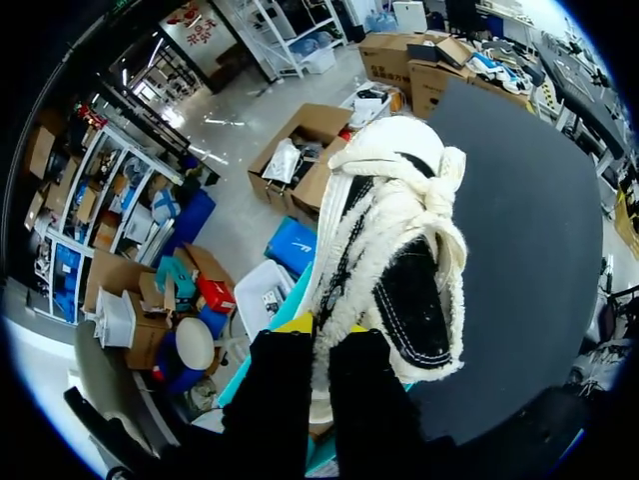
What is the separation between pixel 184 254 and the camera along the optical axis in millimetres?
1389

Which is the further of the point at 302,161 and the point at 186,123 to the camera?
the point at 186,123

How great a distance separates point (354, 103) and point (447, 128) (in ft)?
3.56

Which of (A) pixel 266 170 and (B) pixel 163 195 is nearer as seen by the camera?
(A) pixel 266 170

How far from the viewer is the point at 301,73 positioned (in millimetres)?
2262

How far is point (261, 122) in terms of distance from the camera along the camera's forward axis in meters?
2.19

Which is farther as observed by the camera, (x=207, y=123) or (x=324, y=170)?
(x=207, y=123)

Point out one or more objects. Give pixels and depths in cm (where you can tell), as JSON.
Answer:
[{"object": "teal shoebox", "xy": [291, 305], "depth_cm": 30.1}, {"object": "shoe", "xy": [399, 220]}]

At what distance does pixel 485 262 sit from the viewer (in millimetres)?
326

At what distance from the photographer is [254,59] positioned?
216.5 cm

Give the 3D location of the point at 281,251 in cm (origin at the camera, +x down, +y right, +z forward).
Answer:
(9.4, -22.7, 116.5)

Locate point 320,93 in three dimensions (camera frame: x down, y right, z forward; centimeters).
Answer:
(-159.2, -0.7, 200.5)

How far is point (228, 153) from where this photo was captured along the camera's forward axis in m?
2.19

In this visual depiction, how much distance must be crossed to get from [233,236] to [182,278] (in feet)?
1.91

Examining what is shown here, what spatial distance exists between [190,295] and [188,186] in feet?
3.79

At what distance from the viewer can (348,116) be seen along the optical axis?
1.18 meters

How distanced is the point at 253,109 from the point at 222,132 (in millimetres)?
541

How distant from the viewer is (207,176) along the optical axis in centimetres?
206.3
